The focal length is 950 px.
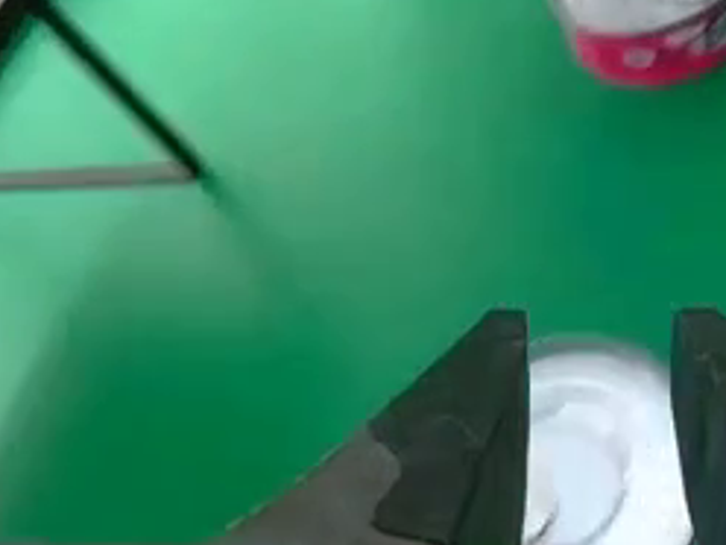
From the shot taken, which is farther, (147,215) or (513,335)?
(147,215)

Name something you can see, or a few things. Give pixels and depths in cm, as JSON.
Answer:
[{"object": "silver-topped round tin", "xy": [592, 508], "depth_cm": 25.4}]

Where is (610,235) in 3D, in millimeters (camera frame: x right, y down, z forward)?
(90, -13, 336)

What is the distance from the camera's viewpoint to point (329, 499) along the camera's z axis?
0.066m

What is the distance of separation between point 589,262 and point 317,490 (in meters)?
0.281

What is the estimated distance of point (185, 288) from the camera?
1.407 feet

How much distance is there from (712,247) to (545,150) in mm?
86

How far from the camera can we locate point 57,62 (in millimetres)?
601

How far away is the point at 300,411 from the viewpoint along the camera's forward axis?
362 millimetres

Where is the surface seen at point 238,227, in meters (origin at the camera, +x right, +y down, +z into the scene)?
(-0.053, -0.021, 0.435)

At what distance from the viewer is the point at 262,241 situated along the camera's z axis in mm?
423

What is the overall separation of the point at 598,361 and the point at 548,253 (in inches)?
3.01

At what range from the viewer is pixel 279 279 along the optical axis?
1.330 ft

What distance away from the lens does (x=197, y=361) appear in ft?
1.314

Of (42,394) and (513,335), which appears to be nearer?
(513,335)

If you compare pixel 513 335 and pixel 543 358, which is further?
pixel 543 358

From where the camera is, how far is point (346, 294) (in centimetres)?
38.2

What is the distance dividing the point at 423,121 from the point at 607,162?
0.311 ft
